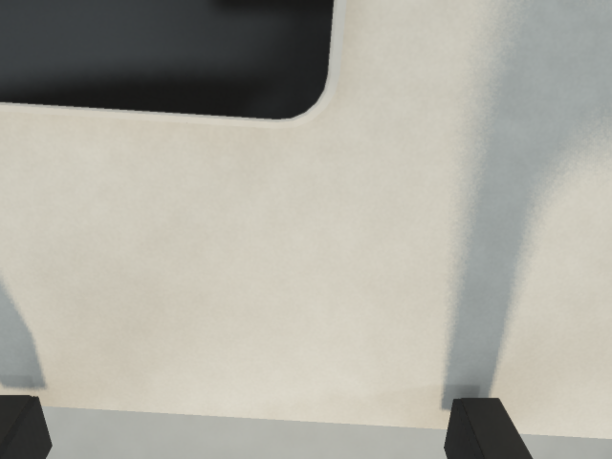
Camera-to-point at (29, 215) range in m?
0.102 m
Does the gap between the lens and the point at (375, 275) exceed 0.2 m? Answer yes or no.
no
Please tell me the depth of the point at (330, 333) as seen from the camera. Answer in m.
0.114 m
